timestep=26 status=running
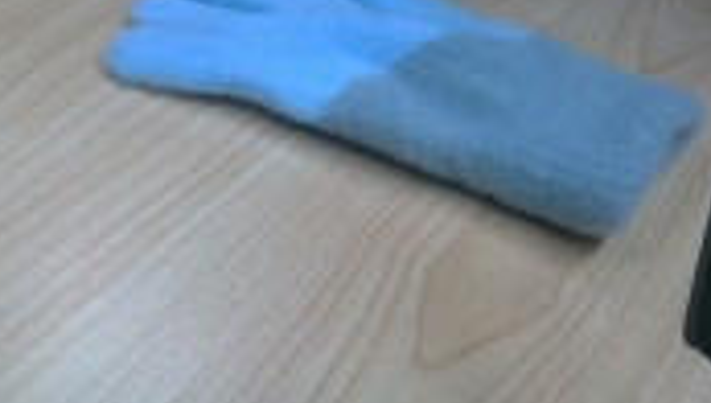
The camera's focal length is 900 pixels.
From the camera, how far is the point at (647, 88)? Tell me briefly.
The point at (647, 88) sits about 22.1 cm away.
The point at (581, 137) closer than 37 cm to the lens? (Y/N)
Y
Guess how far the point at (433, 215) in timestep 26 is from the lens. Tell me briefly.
Looks like 19.6 cm.
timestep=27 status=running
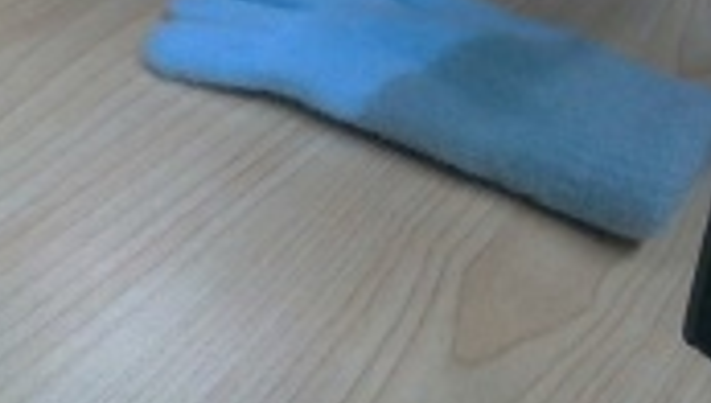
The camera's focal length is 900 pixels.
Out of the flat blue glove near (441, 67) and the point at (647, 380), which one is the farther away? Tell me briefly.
I think the flat blue glove near (441, 67).
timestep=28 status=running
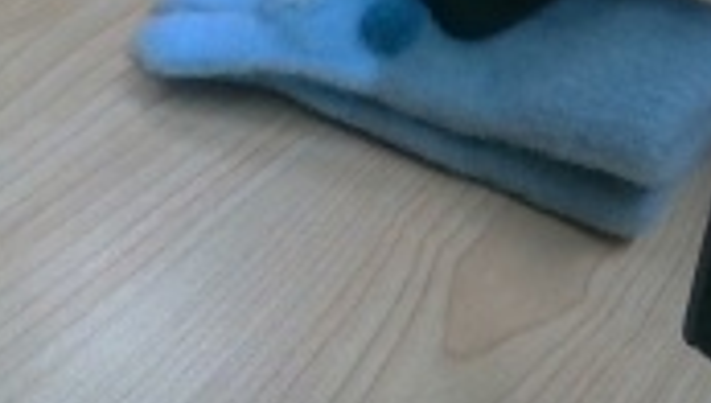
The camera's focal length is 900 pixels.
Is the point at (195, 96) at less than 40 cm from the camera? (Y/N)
Y
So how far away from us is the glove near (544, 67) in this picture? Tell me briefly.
19.1 cm.
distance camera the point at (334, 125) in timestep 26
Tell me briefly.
Estimated at 20.3 cm.
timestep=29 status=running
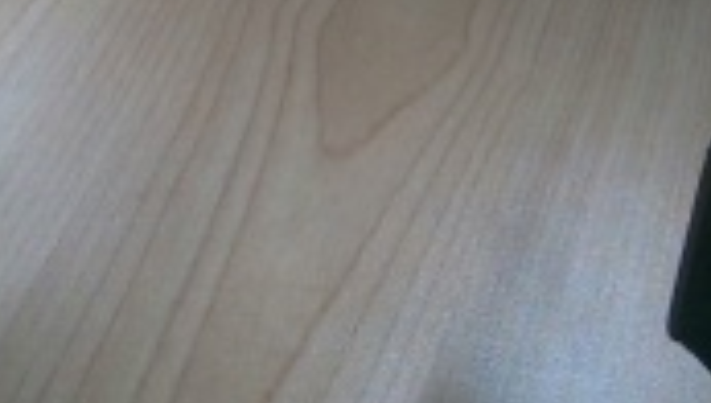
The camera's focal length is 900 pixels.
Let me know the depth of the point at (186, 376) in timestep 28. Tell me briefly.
About 15.1 cm from the camera.
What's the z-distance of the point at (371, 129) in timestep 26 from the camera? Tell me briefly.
It's 20.1 cm away.
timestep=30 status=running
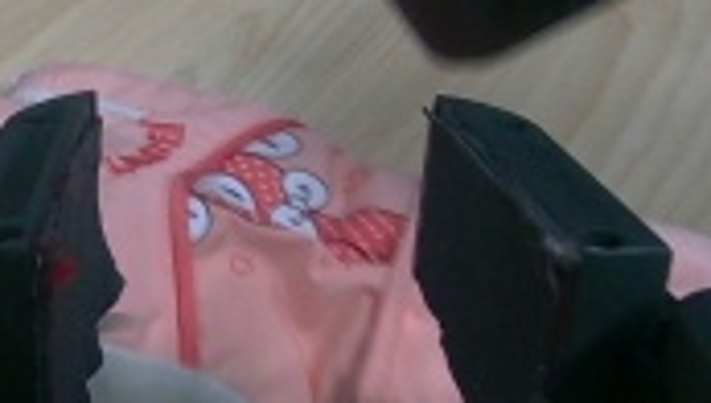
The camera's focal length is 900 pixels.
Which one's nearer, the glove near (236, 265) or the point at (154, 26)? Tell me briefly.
The glove near (236, 265) is closer.
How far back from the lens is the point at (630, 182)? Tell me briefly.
Approximately 30.1 cm.
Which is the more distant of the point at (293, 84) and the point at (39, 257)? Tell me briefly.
The point at (293, 84) is more distant.
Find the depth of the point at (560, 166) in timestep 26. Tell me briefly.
Maybe 19.3 cm.
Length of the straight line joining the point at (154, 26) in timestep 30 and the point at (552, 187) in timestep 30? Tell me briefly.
About 24.4 cm apart.
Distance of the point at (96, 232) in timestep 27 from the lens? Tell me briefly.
Estimated at 17.1 cm.
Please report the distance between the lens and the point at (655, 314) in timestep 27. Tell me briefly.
About 18.6 cm.
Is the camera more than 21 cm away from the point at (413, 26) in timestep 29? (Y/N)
N
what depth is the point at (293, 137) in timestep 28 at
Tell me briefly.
I'd estimate 20.4 cm.
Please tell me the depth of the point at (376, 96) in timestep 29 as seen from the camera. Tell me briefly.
14.3 cm or so.
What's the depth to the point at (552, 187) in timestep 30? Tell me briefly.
Its depth is about 8.6 cm.
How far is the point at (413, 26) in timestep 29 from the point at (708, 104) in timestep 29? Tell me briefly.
~4.9 cm
